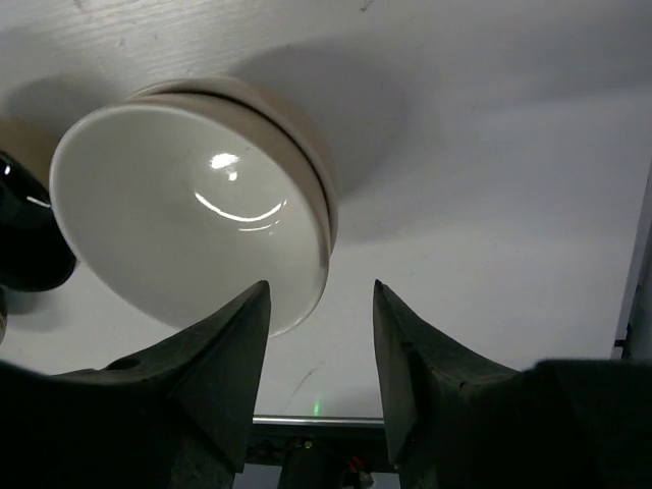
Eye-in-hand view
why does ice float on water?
Ice is less dense than liquid water because water expands as it freezes.
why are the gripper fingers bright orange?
They aren't orange, the gripper fingers are black.
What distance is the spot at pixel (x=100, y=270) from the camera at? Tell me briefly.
Looks like 18.3 cm.
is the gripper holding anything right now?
No, the jaws are open with nothing between them.
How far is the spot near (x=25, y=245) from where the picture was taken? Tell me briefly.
About 26.1 cm from the camera.
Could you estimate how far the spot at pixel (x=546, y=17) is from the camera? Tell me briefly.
I'd estimate 16.9 cm.
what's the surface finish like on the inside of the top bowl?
It's smooth and glossy, with bright light reflections on it.
